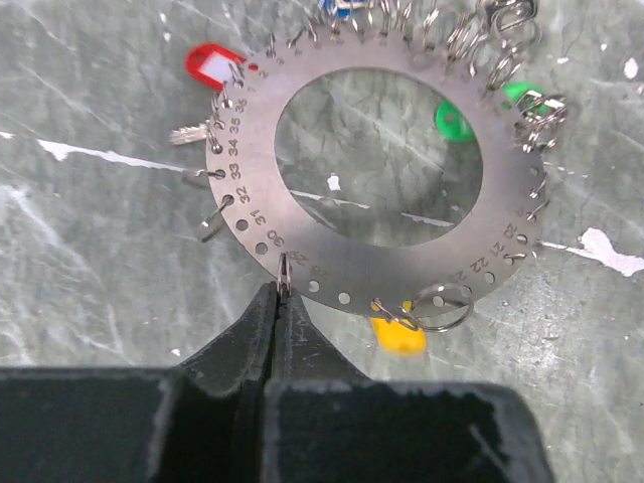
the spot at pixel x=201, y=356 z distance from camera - 8.7 centimetres
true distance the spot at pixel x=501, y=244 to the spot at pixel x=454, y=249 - 2.1 centimetres
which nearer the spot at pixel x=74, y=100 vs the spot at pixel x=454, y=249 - The spot at pixel x=454, y=249
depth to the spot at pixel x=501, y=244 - 20.0 centimetres
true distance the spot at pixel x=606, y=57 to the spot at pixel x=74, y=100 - 27.4 centimetres
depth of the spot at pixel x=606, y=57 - 20.2 centimetres
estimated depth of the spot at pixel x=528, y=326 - 21.2 centimetres
